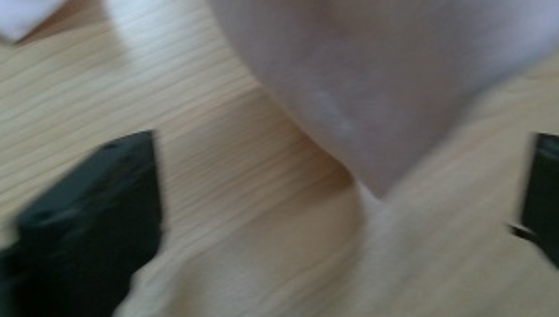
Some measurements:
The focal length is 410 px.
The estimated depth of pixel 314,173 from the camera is 13.7 centimeters.
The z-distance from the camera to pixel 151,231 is 8.9 centimeters.
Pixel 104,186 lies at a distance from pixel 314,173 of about 7.7 centimeters.
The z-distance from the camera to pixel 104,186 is 7.3 centimeters.
